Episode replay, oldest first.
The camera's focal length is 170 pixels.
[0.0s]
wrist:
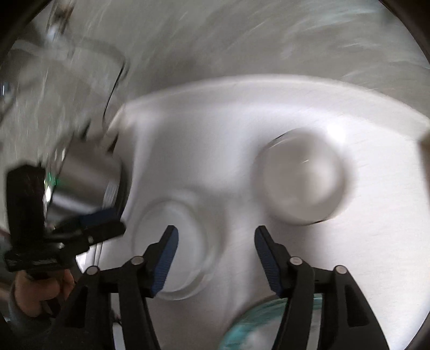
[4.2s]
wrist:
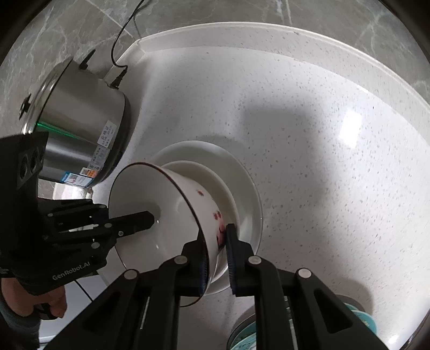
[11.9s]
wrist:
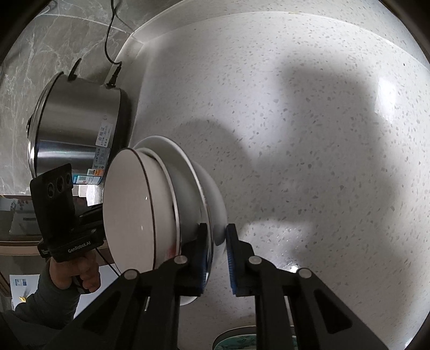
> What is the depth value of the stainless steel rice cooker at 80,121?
0.199 m
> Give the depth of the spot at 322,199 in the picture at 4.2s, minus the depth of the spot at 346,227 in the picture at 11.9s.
0.066 m
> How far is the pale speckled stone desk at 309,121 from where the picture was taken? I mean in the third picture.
0.109 m
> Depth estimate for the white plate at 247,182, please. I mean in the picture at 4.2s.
0.142 m
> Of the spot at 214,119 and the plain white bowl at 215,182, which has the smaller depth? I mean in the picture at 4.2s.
the plain white bowl at 215,182
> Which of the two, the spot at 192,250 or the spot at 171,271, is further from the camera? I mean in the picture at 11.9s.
the spot at 192,250
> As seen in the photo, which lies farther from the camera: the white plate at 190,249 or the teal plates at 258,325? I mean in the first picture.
the white plate
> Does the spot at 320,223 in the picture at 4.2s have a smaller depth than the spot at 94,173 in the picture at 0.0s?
yes
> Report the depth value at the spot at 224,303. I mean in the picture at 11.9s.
0.153 m
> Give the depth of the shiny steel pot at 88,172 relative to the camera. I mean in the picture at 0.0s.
0.289 m
